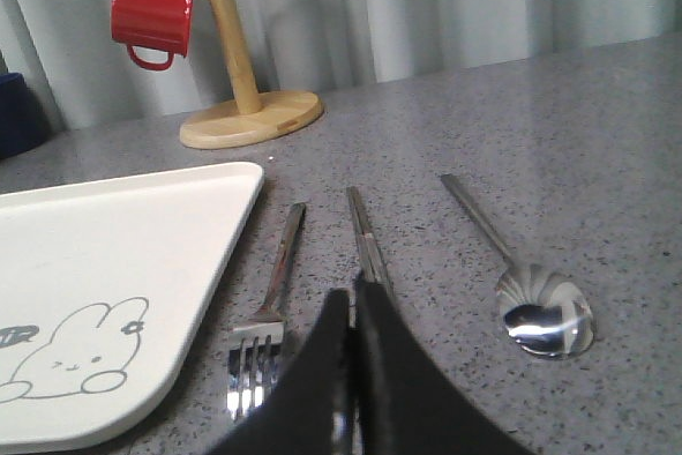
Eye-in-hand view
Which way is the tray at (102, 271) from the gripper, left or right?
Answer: The tray at (102, 271)? left.
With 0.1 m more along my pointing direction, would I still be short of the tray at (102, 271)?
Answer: yes
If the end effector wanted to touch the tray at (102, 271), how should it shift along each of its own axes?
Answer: It's 0.154 m to the left, 0.109 m down and 0.208 m forward.
